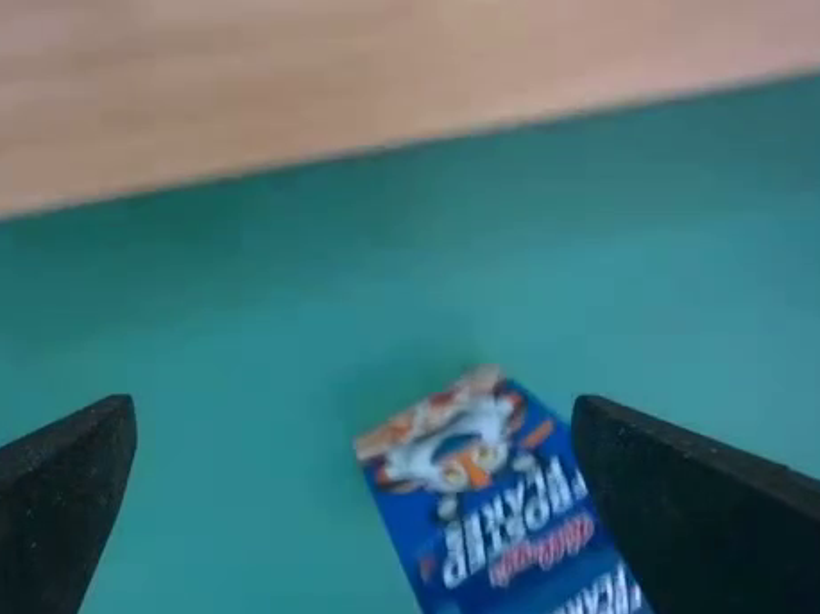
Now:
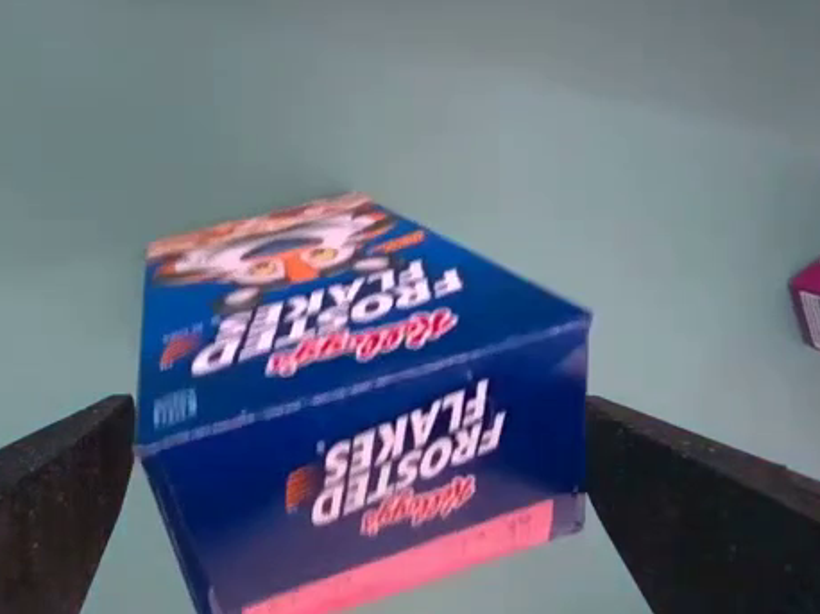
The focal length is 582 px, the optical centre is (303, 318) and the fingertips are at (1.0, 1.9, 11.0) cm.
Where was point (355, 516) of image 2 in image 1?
out of view
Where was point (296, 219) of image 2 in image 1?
[453, 406]
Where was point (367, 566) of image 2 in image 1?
out of view
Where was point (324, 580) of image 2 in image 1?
out of view
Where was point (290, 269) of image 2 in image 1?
[470, 474]
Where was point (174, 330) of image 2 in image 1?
[417, 545]
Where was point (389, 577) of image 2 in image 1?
out of view
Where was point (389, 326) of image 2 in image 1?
[553, 534]
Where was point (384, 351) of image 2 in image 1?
[556, 560]
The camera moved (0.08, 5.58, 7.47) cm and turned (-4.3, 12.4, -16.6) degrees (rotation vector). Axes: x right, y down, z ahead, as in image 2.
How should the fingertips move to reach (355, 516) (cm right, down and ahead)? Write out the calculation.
Match in image 1: out of view, so can't triangulate
Depth ≈ 9.0 cm
Right of the camera = (x - centre x) · depth / focal length = (355 - 303) · 9.0 / 582 = 0.8 cm
Down from the camera = (y - centre y) · depth / focal length = (516 - 318) · 9.0 / 582 = 3.1 cm
Offset = (right, down, depth) - fingertips = (0.8, 3.1, 9.0) - (1.0, 1.9, 11.0) = (-0.2, 1.2, -2.0) cm
Between the fingers? yes
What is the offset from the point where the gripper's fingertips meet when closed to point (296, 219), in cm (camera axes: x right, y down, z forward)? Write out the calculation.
Match in image 1: (453, 406)
Lens distortion: small
Without the rotation = (453, 406) rotated by (4.3, -12.4, 16.6) degrees = (301, 380)
Shift in y = 380 - 219 = 161 px
Pixels from centre = 380 - 318 = 62 px
Depth = (focal length · move down - pixels from centre · move ahead) / shift = (582 · 5.58 - 62 · 7.47) / 161 = (3247.56 - 463.14) / 161 = 2784.42 / 161 = 17.3 cm
Right of the camera = (x - centre x) · depth / focal length = (296 - 303) · 17.3 / 582 = -0.2 cm
Down from the camera = (y - centre y) · depth / focal length = (219 - 318) · 17.3 / 582 = -2.9 cm
Offset = (right, down, depth) - fingertips = (-0.2, -2.9, 17.3) - (1.0, 1.9, 11.0) = (-1.2, -4.8, 6.3) cm
Between the fingers? no
